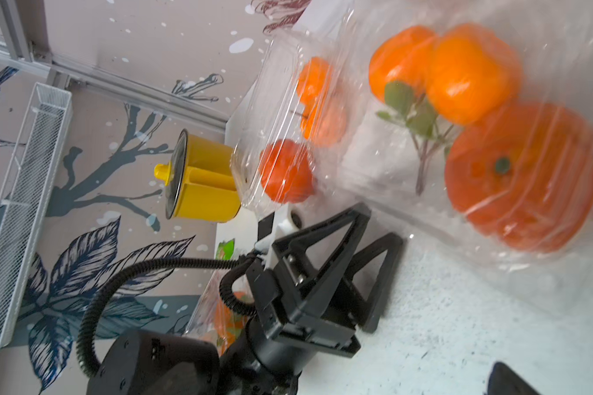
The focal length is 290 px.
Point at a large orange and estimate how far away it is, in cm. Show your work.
Pixel: (286, 155)
Edges: (260, 175), (310, 168)
Size in pixels = √((310 - 260)² + (175 - 168)²) = 50 px
Actual size ≈ 5.8 cm
Distance from the camera = focal length × actual size / size in pixels = 290 × 5.8 / 50 = 33.6 cm
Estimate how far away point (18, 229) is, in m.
0.55
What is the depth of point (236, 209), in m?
0.61
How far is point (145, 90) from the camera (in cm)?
74.4
